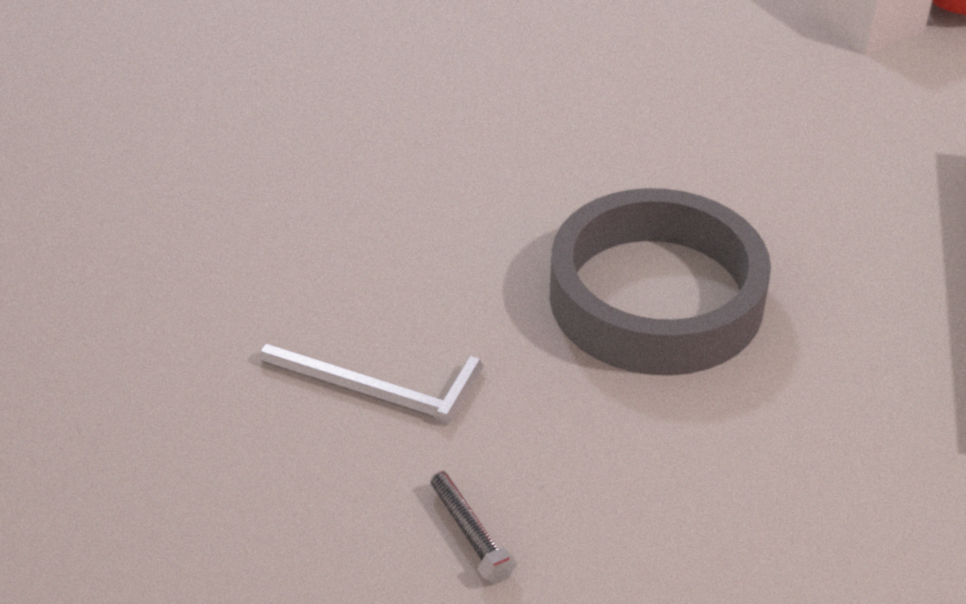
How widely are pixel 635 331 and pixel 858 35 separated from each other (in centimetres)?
27.5

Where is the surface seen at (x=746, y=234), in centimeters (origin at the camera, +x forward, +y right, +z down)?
(68.0, 11.6, -3.0)

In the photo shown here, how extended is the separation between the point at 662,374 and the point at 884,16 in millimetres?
276

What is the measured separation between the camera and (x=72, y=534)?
23.20 inches

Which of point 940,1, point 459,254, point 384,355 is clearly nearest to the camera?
point 384,355

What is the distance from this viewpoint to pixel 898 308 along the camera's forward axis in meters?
0.681

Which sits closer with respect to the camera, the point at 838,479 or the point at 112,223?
the point at 838,479

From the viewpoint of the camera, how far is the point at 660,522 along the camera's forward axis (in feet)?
1.951

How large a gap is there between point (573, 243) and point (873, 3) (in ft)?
0.794

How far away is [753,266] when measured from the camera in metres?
0.665

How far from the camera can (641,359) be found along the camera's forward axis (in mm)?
646

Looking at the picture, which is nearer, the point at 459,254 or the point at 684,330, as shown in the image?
the point at 684,330

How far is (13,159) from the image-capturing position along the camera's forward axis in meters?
0.754

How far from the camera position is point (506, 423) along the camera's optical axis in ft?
2.070

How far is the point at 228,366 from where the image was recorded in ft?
2.145

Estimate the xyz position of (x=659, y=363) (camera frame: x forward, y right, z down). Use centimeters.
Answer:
(64.6, 7.4, 2.6)

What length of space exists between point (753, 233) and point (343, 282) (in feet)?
0.600
